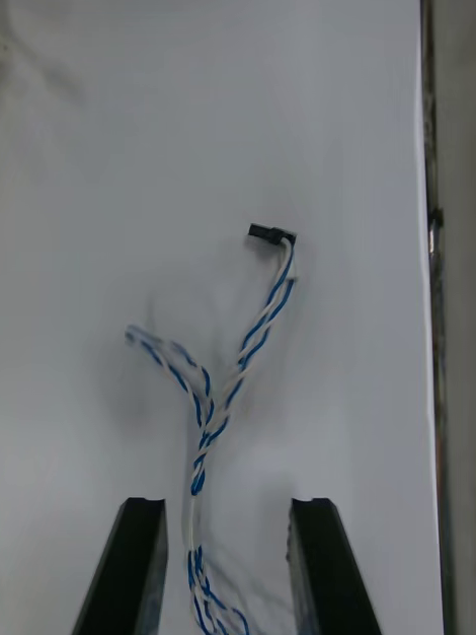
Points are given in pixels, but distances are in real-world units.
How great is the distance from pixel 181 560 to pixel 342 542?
0.070 m

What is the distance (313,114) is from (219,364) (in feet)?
0.247

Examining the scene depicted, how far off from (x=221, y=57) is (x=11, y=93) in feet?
0.193

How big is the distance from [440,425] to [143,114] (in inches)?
4.94

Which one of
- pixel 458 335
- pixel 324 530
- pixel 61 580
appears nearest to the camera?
pixel 324 530

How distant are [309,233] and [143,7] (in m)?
0.074

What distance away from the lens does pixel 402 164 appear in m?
0.110

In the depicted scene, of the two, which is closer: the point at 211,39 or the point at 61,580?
the point at 211,39

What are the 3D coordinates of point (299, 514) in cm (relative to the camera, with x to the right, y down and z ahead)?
(1.5, 4.7, 9.6)

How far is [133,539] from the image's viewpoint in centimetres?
8.8

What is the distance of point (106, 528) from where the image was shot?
0.133m

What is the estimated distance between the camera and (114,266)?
116 millimetres

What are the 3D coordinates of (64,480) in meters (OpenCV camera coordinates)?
(-0.057, 0.054, 0.130)

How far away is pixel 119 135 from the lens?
0.360 ft

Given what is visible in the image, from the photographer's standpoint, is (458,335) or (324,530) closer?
(324,530)

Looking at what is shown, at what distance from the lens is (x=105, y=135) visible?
110mm

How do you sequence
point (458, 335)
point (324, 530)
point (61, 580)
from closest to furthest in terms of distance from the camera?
point (324, 530) < point (458, 335) < point (61, 580)

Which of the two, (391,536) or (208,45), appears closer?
(208,45)

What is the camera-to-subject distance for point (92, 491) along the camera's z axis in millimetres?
130

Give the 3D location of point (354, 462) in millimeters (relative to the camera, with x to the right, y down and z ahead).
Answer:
(37, 46, 127)

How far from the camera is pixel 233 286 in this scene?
4.61 inches

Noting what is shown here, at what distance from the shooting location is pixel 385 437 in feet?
0.411

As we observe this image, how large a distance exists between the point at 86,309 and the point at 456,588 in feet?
0.485
